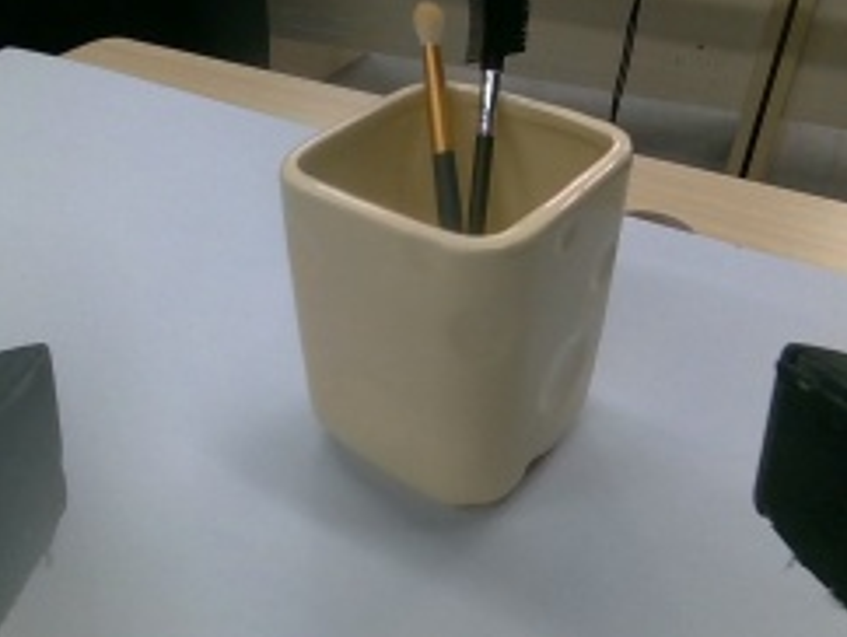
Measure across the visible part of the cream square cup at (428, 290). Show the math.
Actual size ~ 9.8 cm
Edge pixels: (293, 268), (600, 319)
Size in pixels = sqrt((600 - 293)**2 + (319 - 268)**2) = 311 px
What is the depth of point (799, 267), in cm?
34.3
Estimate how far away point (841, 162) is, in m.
1.58
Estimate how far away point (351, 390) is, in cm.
24.8
